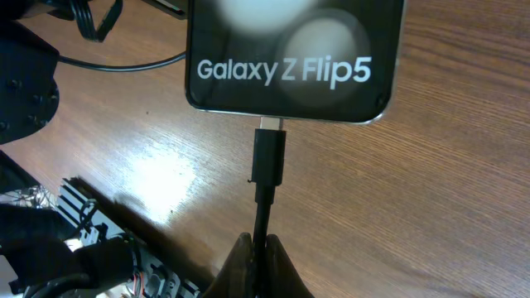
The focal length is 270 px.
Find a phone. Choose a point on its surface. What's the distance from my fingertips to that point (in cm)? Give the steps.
Where the fingertips would meet: pixel (262, 246), depth ≈ 9.5 cm
Phone: pixel (293, 58), depth ≈ 8.2 cm
Ahead = object depth - fingertip depth = 8.2 - 9.5 = -1.3 cm
Right of the fingertips ≈ 1.0 cm
Down from the fingertips ≈ -6.2 cm
Straight-line distance = √(ahead² + right² + down²) = √((-1.3)² + 1.0² + (-6.2)²) = 6.4 cm
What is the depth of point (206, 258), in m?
0.352
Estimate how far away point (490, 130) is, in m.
0.224
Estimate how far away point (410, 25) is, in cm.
25.2
